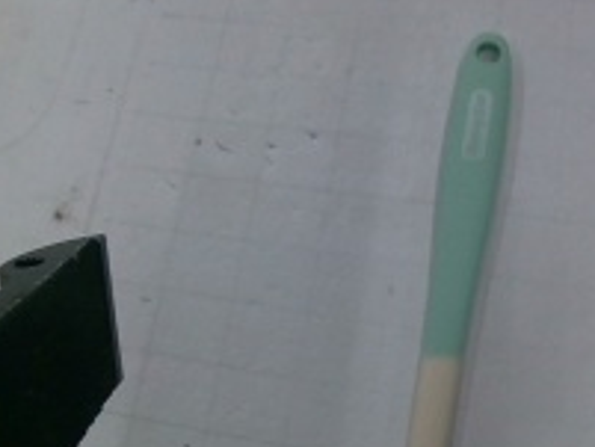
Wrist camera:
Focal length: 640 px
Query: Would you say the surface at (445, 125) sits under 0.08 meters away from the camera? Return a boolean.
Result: False
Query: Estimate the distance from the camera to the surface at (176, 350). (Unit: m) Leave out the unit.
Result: 0.202
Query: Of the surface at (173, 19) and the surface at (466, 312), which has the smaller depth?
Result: surface at (466, 312)
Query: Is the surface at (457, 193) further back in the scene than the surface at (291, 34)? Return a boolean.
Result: False
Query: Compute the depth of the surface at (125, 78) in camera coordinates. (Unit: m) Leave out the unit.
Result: 0.234
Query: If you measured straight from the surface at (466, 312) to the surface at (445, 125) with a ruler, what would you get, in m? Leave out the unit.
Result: 0.061
